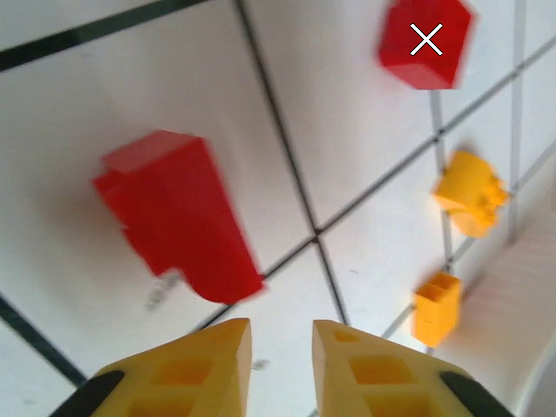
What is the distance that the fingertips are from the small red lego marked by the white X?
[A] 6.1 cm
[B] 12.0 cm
B
